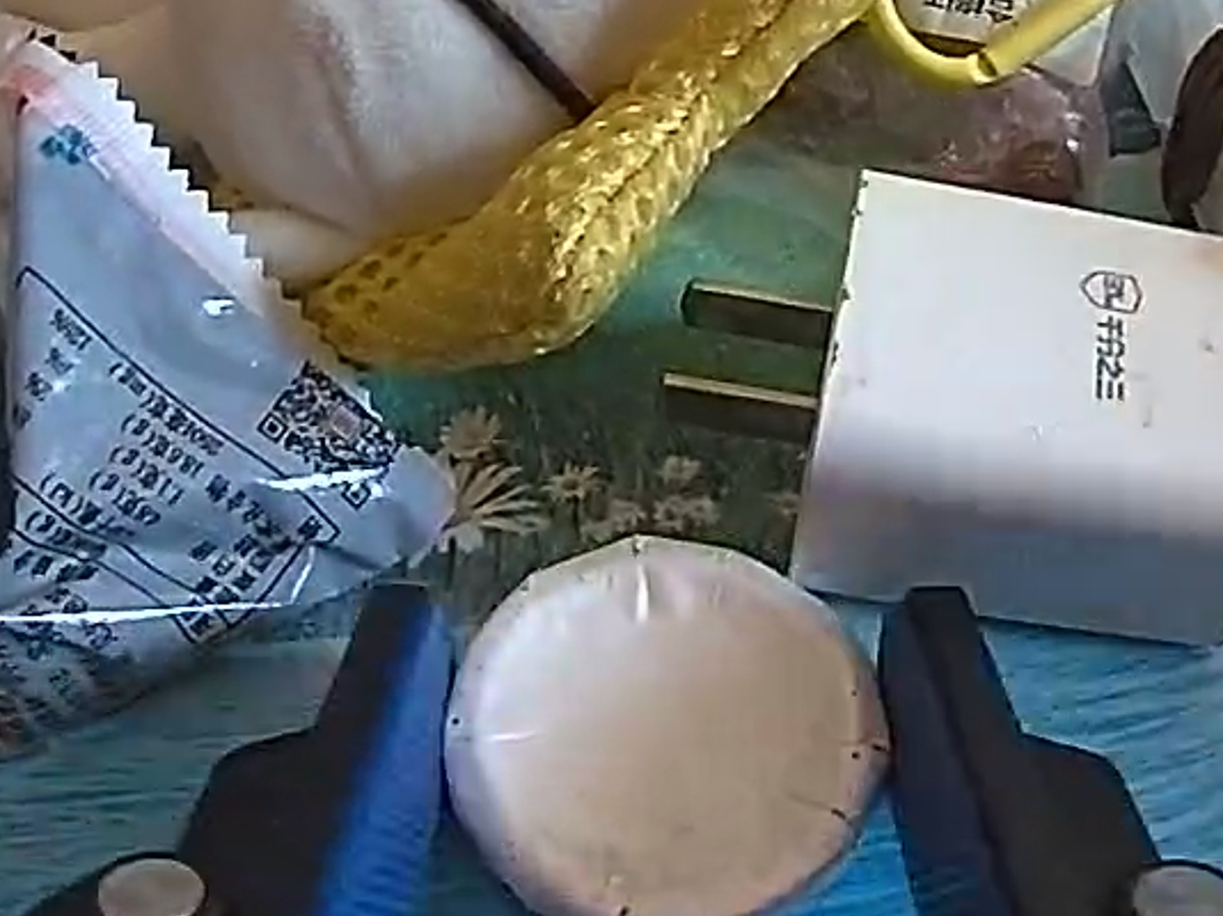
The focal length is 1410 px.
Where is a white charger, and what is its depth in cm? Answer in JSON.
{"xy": [1061, 404], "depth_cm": 11.9}
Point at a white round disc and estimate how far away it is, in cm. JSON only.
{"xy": [667, 745], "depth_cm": 11.4}
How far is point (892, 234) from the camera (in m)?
0.133
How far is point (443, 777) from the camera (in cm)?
11.4
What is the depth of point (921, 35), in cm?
16.8
